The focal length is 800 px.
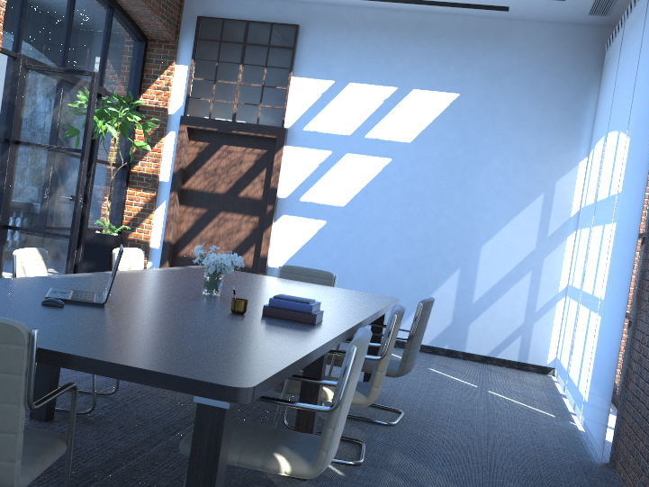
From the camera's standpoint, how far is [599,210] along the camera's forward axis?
7555mm

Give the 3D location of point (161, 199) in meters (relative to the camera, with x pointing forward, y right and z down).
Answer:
(10.18, -2.10, -0.57)

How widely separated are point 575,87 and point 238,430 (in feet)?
23.2

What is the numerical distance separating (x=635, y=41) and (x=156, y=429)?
16.9ft

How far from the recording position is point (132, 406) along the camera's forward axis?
16.7 feet

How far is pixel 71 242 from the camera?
7.54m

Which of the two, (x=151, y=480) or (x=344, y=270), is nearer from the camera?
(x=151, y=480)

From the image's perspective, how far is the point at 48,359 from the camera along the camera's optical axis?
101 inches

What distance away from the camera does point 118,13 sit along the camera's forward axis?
9356mm

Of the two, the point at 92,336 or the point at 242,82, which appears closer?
the point at 92,336

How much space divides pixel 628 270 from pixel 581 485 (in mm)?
1529

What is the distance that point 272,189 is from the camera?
9808mm

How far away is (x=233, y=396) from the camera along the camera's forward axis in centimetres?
245

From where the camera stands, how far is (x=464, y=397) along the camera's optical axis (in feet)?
23.4

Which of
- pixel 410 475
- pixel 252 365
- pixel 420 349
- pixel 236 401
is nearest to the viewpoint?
pixel 236 401

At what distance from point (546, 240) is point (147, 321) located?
22.0 feet

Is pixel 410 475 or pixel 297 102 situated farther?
pixel 297 102

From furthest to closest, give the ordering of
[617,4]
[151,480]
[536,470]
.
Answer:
1. [617,4]
2. [536,470]
3. [151,480]

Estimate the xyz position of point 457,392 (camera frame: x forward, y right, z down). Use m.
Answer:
(7.34, 1.21, 1.36)

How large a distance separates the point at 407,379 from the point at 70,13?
5.18 m

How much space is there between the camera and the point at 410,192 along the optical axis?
31.4 ft

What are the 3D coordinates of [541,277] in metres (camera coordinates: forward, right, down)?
(9.27, 2.48, 0.39)

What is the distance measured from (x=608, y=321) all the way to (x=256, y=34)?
5809mm
